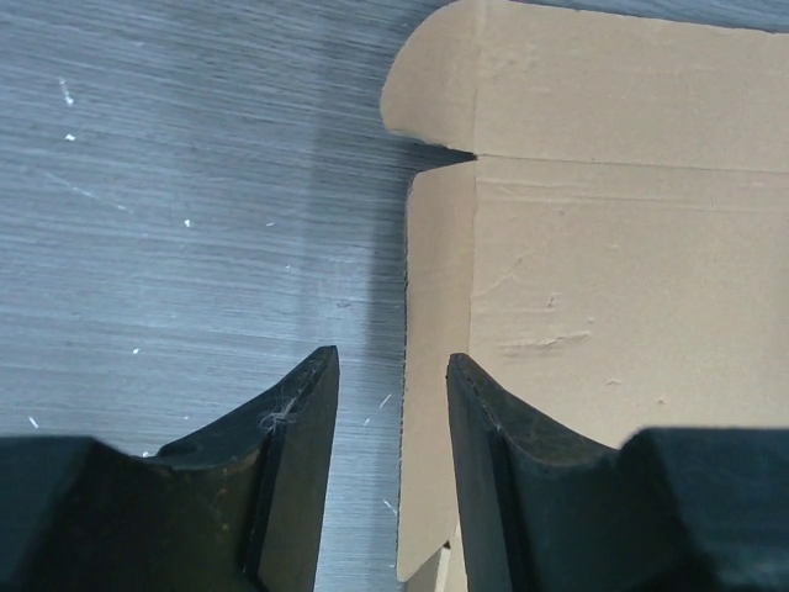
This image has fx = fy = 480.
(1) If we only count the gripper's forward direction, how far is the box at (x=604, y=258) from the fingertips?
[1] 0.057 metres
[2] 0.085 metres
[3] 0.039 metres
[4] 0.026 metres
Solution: 2
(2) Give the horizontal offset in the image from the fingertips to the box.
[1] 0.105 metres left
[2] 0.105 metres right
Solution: 2
